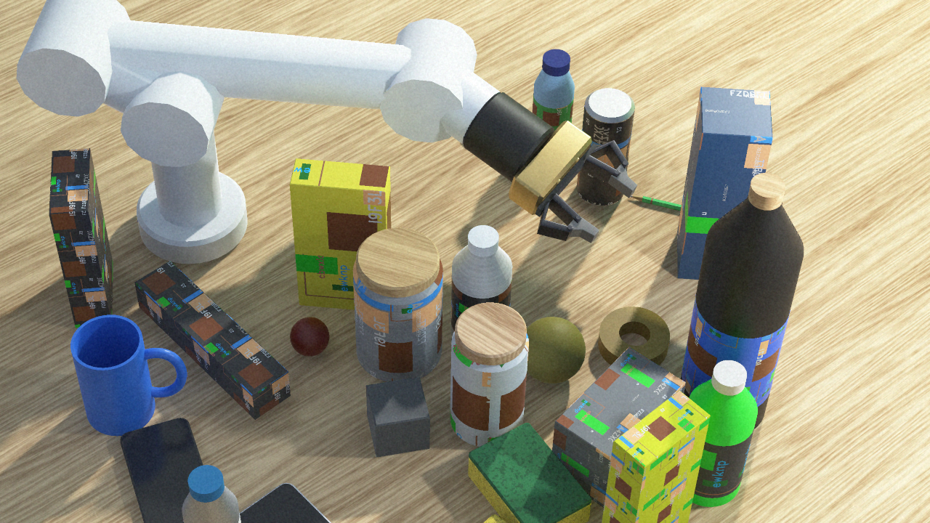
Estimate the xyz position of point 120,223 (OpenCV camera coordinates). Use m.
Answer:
(-0.373, -0.041, 1.875)

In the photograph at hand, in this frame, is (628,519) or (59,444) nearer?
(628,519)

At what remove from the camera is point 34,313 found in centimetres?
178.9

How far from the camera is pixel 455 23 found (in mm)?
2106

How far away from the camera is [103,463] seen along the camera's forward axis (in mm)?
1666

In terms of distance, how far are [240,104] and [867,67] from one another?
743 mm

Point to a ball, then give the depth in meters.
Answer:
[554, 350], 1.694 meters

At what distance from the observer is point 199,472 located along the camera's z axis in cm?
148.8

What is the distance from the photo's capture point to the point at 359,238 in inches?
67.56

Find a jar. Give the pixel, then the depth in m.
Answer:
(487, 373), 1.593 m

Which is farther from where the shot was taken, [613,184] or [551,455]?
[613,184]

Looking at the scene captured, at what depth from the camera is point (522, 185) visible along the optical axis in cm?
175.1

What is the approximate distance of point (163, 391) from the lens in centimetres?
168.9

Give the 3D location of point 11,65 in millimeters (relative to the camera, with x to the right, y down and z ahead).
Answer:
(-534, -231, 2040)

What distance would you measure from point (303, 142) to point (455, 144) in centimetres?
17.3

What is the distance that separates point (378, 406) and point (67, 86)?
16.99 inches

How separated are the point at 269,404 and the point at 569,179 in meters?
0.381

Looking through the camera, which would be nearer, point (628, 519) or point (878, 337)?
point (628, 519)

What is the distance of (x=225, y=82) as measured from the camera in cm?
172.4
